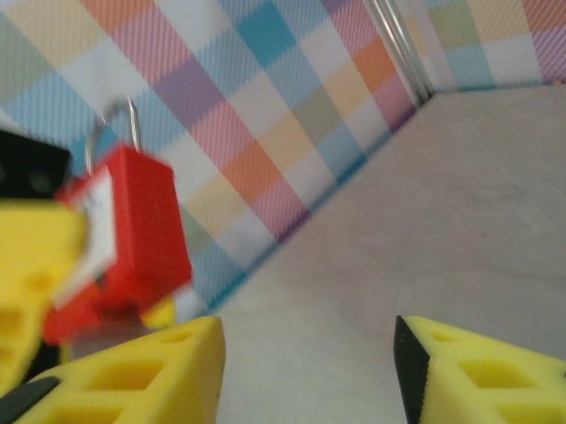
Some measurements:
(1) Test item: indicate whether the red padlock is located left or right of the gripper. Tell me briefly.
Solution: Left, as far as I can tell.
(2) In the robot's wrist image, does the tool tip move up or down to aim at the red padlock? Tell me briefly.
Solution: The gripper should go up.
